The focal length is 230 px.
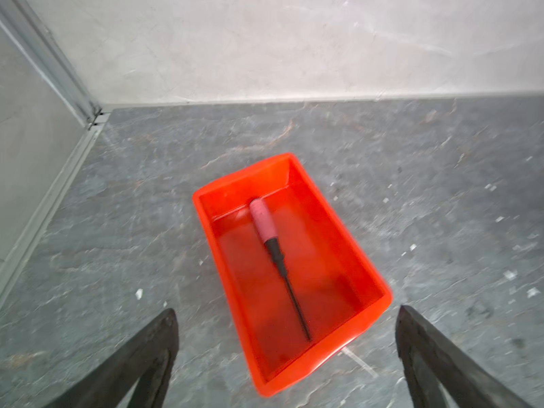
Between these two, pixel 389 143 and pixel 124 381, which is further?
pixel 389 143

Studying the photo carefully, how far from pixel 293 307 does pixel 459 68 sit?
21.07 inches

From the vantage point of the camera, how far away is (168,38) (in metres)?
0.393

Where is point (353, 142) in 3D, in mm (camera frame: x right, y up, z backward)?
(142, 100, -381)

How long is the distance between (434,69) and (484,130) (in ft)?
0.490

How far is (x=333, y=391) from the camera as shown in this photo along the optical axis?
218mm

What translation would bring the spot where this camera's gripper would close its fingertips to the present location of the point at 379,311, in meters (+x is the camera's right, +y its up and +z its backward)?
(0.086, -0.038, -0.096)

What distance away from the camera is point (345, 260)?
252mm

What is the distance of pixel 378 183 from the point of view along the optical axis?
0.337m

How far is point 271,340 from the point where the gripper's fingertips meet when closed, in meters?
0.165

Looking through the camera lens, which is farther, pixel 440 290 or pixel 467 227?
pixel 467 227

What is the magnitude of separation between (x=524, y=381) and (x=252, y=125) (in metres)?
0.452

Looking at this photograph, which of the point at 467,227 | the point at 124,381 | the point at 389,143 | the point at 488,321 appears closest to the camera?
the point at 124,381

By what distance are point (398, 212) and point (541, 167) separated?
26.8 cm

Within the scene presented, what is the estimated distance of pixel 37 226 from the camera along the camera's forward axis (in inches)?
14.50

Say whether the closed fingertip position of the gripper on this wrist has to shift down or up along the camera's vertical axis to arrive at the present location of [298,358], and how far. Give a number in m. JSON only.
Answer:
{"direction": "down", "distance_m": 0.065}

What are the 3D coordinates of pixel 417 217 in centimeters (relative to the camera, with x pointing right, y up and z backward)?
(20.2, -1.7, -30.4)

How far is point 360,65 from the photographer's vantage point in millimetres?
423

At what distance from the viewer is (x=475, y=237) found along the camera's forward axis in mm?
284

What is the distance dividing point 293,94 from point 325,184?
231 millimetres

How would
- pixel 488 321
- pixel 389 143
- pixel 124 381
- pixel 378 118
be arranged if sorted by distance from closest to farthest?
pixel 124 381
pixel 488 321
pixel 389 143
pixel 378 118

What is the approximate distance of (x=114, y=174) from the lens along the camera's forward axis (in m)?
0.371

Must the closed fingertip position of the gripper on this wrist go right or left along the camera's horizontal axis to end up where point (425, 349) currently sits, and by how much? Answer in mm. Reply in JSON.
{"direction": "right", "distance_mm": 47}

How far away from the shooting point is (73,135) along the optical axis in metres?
0.467

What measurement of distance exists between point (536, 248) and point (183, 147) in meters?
0.525

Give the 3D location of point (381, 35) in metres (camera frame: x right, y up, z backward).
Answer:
(0.196, 0.281, -0.382)

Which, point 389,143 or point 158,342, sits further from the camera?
point 389,143
